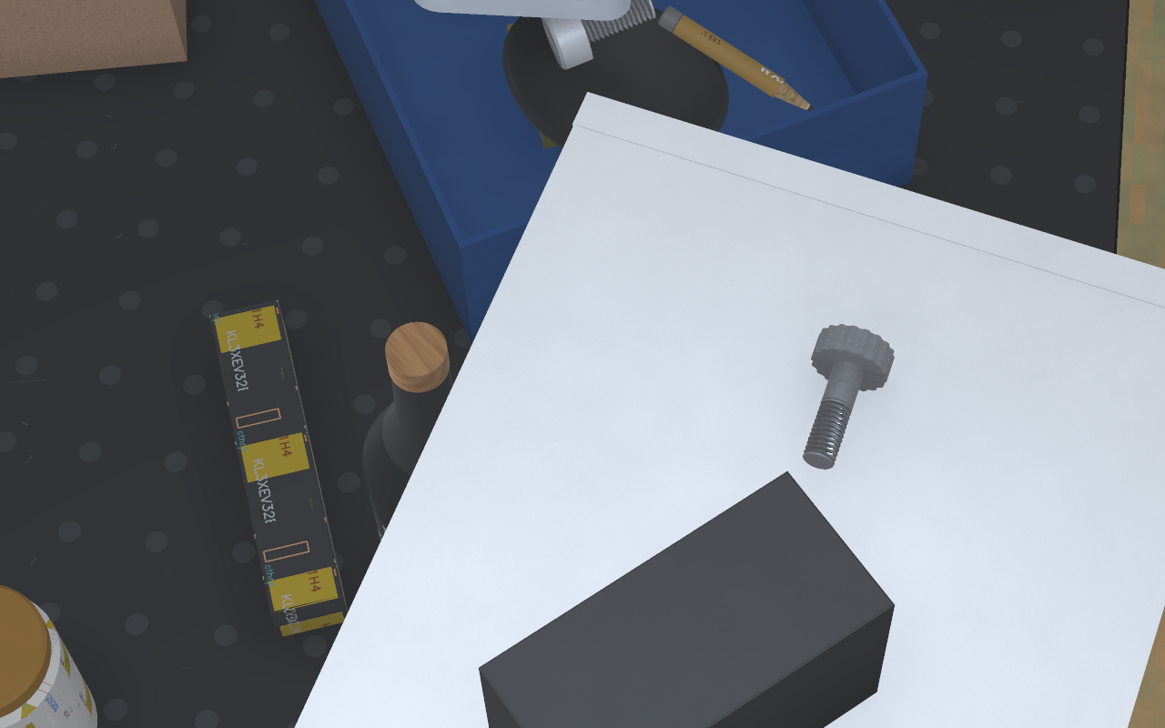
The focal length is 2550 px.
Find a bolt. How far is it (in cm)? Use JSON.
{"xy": [582, 32], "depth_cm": 157.3}
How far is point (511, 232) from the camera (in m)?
1.477
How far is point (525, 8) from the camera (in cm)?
156.3
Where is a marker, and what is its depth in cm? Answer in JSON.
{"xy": [730, 57], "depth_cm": 159.6}
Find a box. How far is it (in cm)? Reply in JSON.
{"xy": [278, 470], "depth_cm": 149.6}
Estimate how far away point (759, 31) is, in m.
1.677
